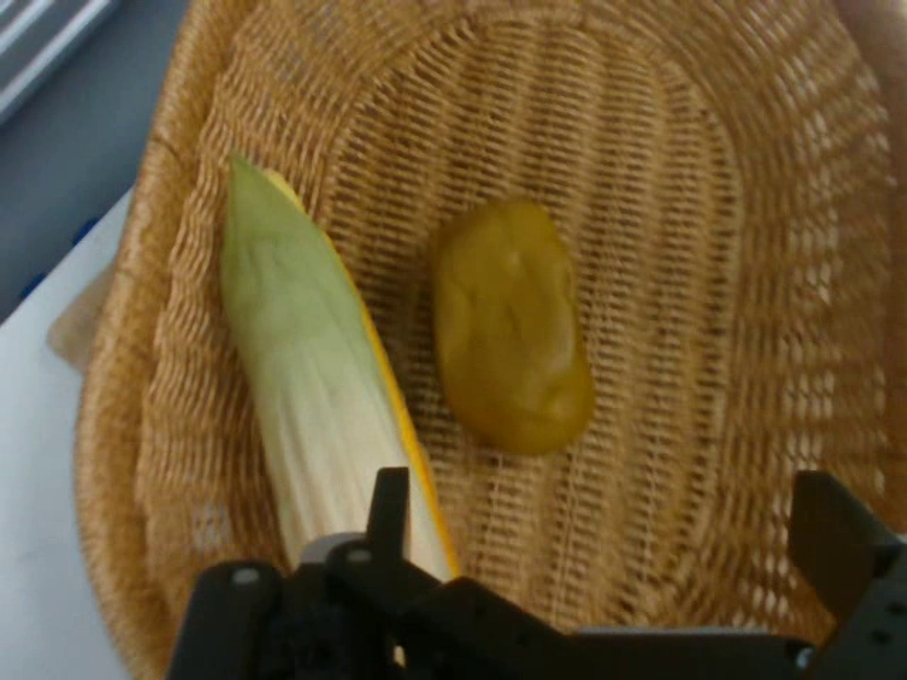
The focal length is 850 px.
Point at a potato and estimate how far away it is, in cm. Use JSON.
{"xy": [508, 336], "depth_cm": 29.0}
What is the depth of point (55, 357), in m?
0.332
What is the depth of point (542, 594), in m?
0.316
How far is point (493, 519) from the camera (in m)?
0.322
